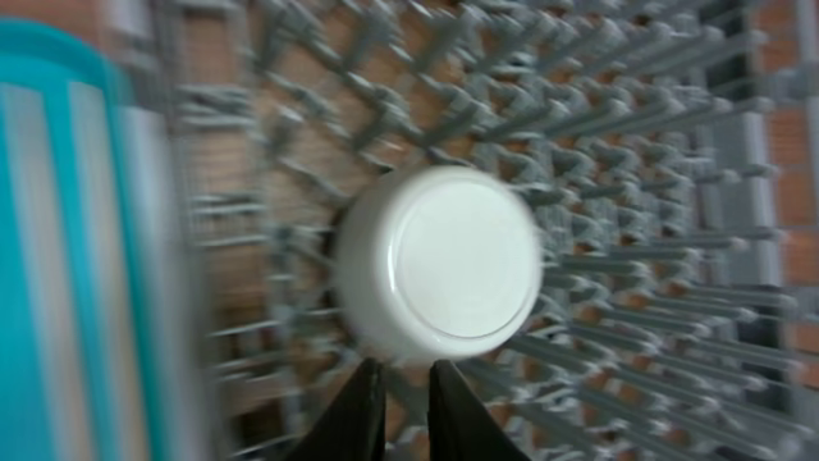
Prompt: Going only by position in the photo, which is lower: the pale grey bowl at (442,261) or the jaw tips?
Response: The jaw tips.

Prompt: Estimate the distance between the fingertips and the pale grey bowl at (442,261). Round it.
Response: Approximately 0.11 m.

